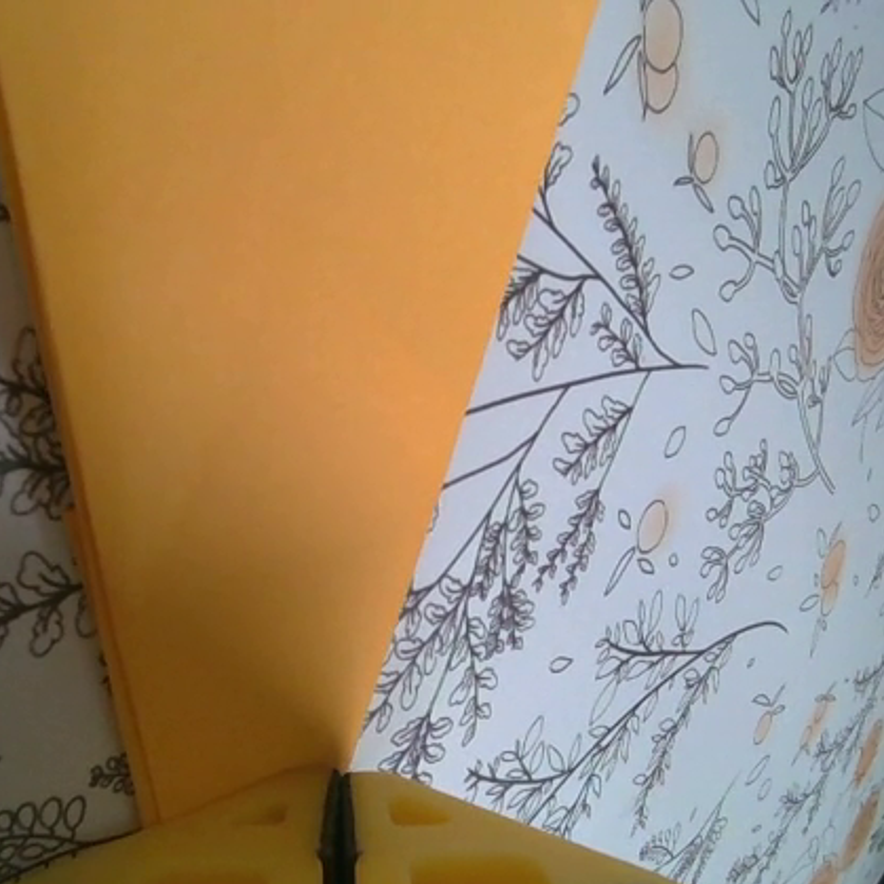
Operator: where's the orange paper @ 273,317 from the tool tip, lateral vertical and depth
(Unit: centimetres)
Robot: left by 0.6cm, then up by 5.5cm, then forward by 0.3cm
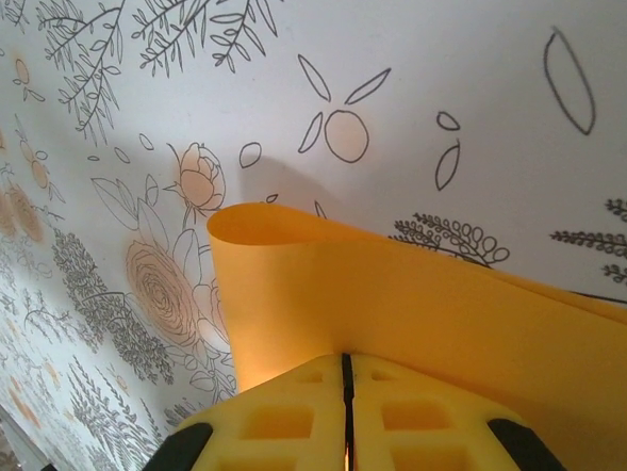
Operator: where's the paper @ 447,301 from the tool tip, lateral vertical and depth
(Unit: centimetres)
Robot: right by 1.6cm, then up by 2.8cm, then back by 1.2cm
